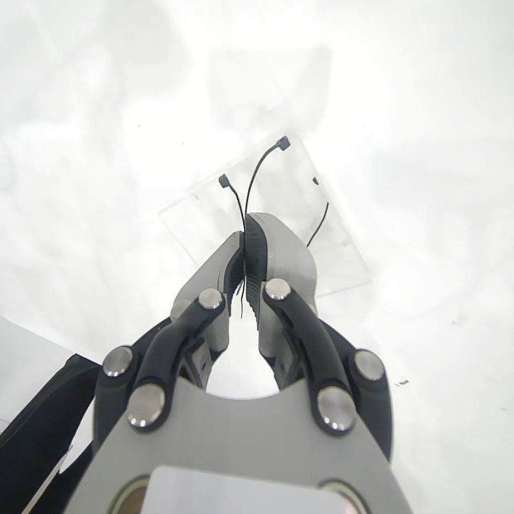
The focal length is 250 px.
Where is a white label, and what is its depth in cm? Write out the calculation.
Position in the image: (188, 505)
Edge pixels: (143, 504), (343, 504)
Span in the image = 343 - 143 = 200 px
Physical span ≈ 3.8 cm
Distance = focal length × physical span / span in the image = 250 × 3.8 / 200 = 4.8 cm
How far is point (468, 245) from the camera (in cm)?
15.4
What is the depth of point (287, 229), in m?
0.10
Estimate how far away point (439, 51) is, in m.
0.12
